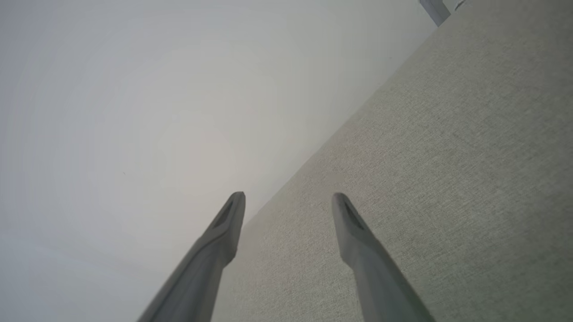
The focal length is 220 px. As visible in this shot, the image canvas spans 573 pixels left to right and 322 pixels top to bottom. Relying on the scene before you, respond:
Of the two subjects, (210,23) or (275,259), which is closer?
(275,259)

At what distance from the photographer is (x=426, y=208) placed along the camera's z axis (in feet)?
0.57

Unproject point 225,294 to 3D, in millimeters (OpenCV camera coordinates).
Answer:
(-113, 256, 416)

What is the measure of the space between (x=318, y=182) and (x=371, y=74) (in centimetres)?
28.7

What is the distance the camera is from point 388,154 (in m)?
0.24

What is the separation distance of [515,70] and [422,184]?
0.12 metres

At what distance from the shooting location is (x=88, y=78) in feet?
1.49

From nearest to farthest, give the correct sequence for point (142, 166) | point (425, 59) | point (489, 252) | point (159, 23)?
point (489, 252)
point (425, 59)
point (159, 23)
point (142, 166)

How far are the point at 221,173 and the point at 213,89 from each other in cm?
21.9

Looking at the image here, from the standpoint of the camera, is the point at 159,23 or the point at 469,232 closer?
the point at 469,232

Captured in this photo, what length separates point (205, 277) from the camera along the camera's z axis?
70 millimetres

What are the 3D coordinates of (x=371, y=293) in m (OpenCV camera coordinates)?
(0.026, 0.040, 0.065)

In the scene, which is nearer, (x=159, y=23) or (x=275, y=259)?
(x=275, y=259)

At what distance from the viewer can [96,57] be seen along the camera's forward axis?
43.4cm

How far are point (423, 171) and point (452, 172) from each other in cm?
2.4

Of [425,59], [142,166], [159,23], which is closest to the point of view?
[425,59]

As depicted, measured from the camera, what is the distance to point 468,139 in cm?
17.4

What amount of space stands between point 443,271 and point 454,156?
90mm

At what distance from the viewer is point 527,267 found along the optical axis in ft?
0.37

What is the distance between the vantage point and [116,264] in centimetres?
75.7

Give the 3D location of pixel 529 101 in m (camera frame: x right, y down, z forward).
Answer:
(0.177, -0.042, 0.151)

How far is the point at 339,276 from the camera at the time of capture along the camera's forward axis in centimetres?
21.3

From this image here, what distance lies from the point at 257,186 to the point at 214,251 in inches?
21.21
